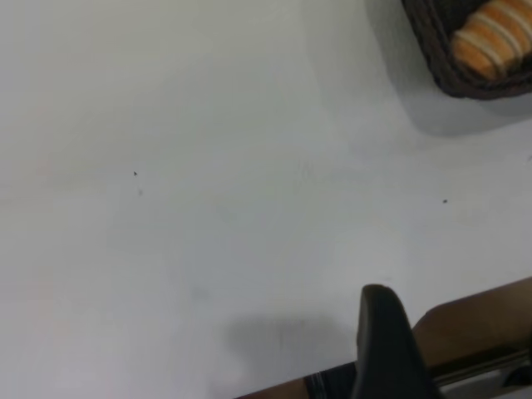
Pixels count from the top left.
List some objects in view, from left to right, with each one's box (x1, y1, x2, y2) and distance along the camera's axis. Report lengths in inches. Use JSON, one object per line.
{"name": "dark brown wicker basket", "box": [402, 0, 532, 100], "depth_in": 16.2}
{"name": "striped croissant", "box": [451, 0, 532, 80], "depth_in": 17.4}

